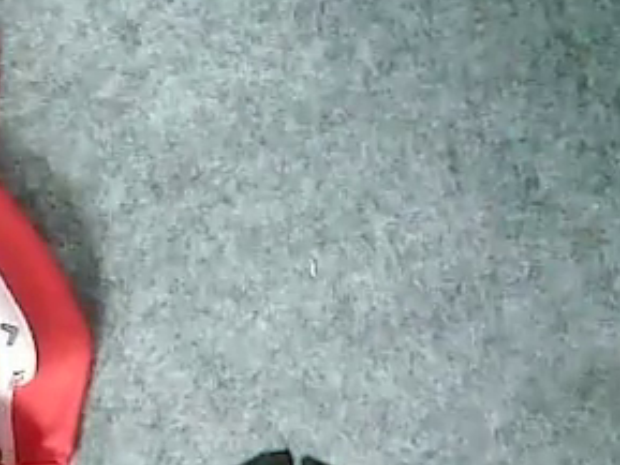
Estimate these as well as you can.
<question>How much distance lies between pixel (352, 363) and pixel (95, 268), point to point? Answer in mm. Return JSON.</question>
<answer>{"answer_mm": 70}</answer>
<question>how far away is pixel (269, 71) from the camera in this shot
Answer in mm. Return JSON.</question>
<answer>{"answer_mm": 242}</answer>
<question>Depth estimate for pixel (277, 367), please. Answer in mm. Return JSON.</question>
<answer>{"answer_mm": 247}</answer>
